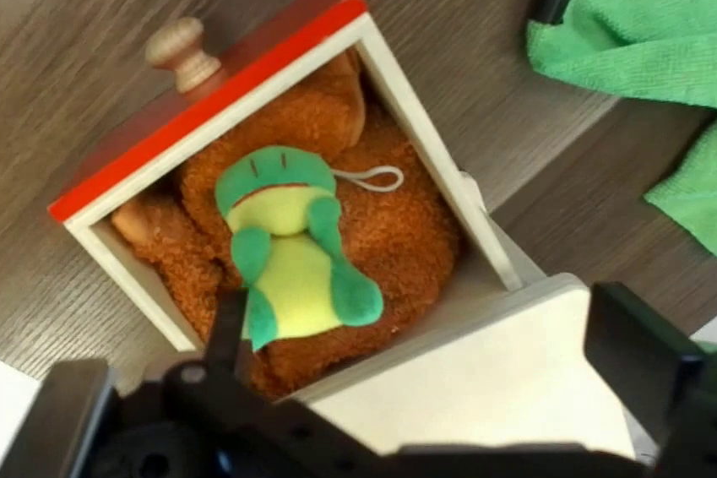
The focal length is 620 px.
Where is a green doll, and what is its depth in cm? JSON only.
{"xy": [314, 296], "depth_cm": 17.5}
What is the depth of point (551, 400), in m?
0.22
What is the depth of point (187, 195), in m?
0.22
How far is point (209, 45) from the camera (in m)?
0.26
